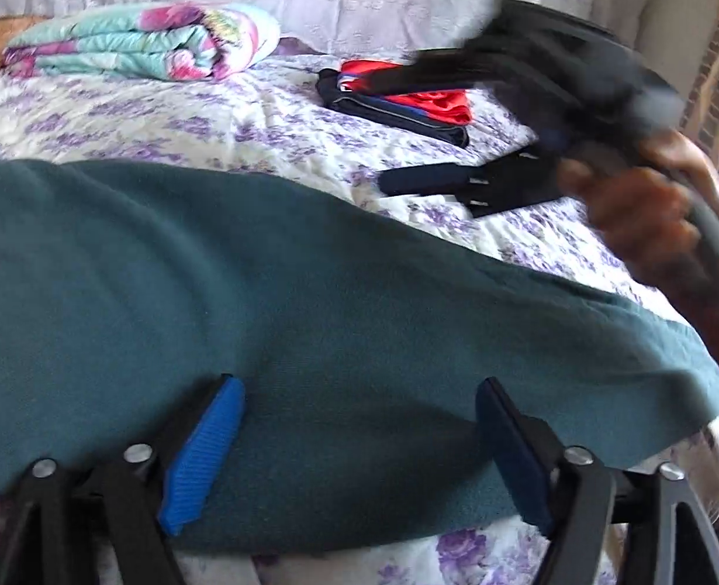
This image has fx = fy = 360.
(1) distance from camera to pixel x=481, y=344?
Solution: Depth: 14.9 cm.
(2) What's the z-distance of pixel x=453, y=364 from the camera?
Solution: 13.6 cm, roughly.
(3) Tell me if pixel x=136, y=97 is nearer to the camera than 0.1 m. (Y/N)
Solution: N
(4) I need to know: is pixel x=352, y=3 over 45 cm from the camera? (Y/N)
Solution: Y
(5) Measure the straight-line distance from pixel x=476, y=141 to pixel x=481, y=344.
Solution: Straight line: 61.3 cm.
